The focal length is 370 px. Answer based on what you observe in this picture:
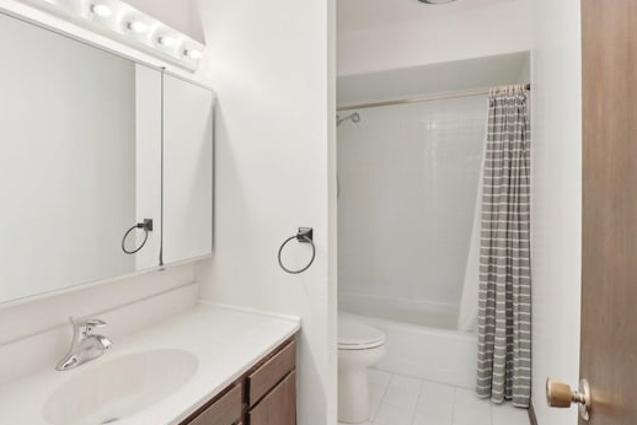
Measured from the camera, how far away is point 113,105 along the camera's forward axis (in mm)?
1409

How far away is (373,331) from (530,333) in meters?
0.92

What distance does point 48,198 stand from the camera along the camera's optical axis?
119cm

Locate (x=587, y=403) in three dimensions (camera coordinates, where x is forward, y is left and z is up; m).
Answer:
(0.77, -0.50, -0.36)

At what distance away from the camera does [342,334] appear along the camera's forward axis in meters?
2.38

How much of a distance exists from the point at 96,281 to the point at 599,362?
57.1 inches

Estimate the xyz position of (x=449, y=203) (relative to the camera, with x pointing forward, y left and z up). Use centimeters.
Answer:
(332, -112, 9)

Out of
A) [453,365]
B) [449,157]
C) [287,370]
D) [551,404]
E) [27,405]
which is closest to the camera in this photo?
[551,404]

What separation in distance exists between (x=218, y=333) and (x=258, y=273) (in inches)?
13.3

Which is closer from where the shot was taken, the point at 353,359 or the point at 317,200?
the point at 317,200

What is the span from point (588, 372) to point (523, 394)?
1987mm

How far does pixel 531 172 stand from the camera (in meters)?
2.33

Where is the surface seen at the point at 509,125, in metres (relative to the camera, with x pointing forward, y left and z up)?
(2.52, -1.24, 0.57)

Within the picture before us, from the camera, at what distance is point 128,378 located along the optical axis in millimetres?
1325

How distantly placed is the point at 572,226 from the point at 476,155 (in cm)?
196

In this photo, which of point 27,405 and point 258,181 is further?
point 258,181

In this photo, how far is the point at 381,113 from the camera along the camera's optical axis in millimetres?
3483

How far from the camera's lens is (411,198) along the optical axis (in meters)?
3.45

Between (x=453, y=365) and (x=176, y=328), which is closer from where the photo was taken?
(x=176, y=328)

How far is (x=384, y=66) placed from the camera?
265 centimetres

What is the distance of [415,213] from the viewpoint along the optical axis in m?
3.45

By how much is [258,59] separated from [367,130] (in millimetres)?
1983

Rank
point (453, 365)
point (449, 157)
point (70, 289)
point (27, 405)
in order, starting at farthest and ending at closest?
point (449, 157)
point (453, 365)
point (70, 289)
point (27, 405)
